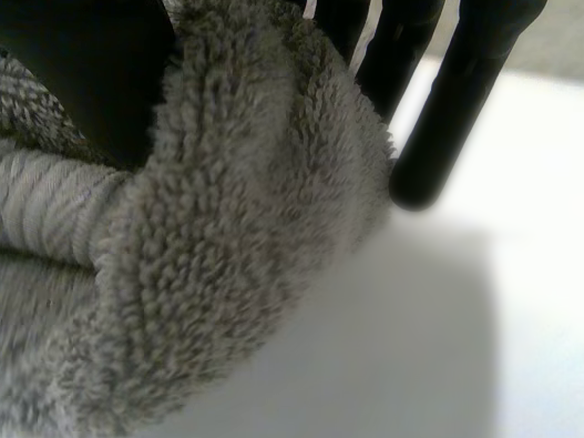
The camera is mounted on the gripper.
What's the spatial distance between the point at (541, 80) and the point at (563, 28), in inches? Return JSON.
{"value_in": 2.6}
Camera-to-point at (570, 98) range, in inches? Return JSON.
{"value_in": 18.4}
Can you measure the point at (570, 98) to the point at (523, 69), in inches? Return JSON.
{"value_in": 5.5}
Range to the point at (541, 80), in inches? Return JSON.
{"value_in": 23.0}
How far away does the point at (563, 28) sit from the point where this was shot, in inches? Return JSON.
{"value_in": 21.6}
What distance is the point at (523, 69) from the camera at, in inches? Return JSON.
{"value_in": 23.1}
